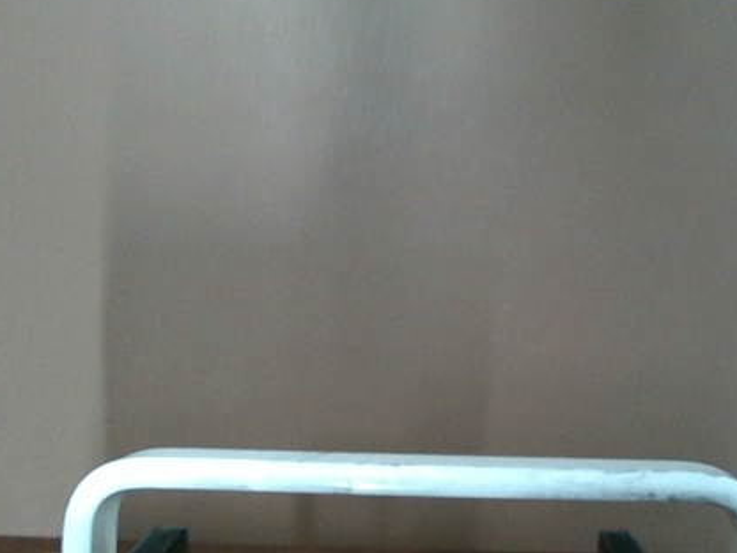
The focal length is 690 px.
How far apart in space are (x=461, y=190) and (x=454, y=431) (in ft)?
0.345

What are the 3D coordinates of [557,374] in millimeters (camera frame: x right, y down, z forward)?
(82, 43, 292)

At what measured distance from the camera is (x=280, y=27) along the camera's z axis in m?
0.300

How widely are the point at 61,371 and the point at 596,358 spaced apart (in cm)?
23.8

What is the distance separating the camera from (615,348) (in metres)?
0.288

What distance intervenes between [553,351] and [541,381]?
14 millimetres

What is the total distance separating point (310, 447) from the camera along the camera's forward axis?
30.7 centimetres

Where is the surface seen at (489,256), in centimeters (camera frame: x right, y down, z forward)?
(5.3, -0.9, 29.3)

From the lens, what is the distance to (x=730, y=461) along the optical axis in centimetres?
28.3

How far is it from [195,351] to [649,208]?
0.680ft

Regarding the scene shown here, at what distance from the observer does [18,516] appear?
326 mm

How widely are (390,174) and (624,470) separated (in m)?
0.172

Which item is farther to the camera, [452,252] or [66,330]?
[66,330]

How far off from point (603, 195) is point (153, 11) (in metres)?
0.207

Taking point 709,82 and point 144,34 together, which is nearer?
point 709,82

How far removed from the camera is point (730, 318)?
281mm

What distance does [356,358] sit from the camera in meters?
0.303

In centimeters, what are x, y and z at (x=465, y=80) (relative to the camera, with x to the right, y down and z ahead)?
(4.1, -8.3, 29.1)

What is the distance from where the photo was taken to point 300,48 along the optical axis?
11.80 inches

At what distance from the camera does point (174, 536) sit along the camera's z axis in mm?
147

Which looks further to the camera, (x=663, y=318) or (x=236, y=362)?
(x=236, y=362)
